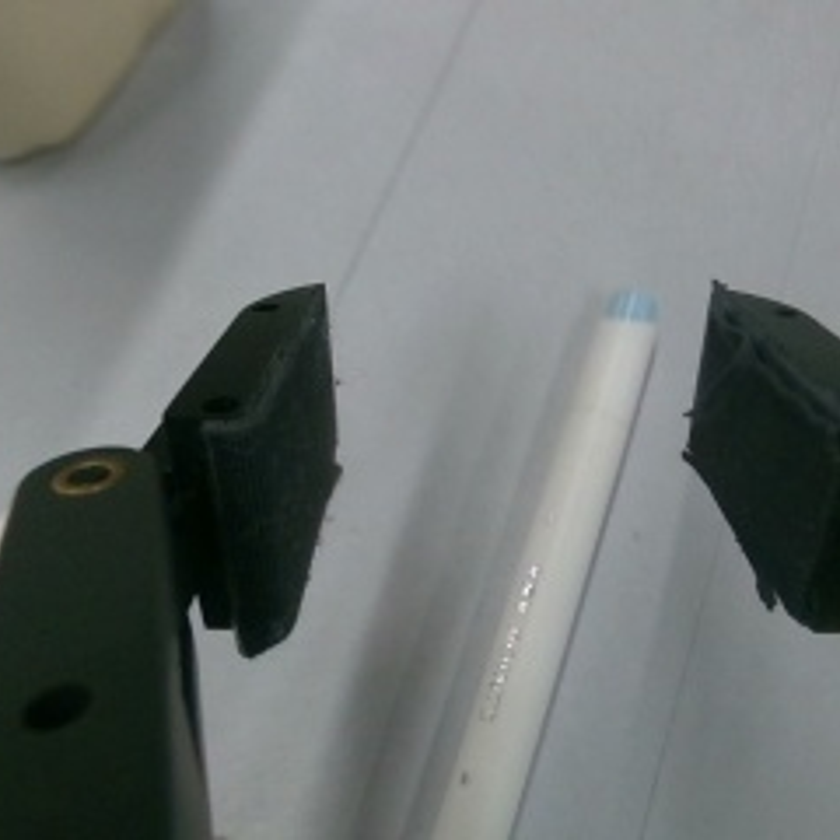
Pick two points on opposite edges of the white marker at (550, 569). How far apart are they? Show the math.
True size ≈ 1.3 cm
Endpoints: (522, 560), (585, 580)
Apparent size = sqrt((585 - 522)^2 + (580 - 560)^2) = 66 px
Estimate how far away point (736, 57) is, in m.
0.190
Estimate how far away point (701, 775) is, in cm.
13.9
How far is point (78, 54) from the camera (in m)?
0.157
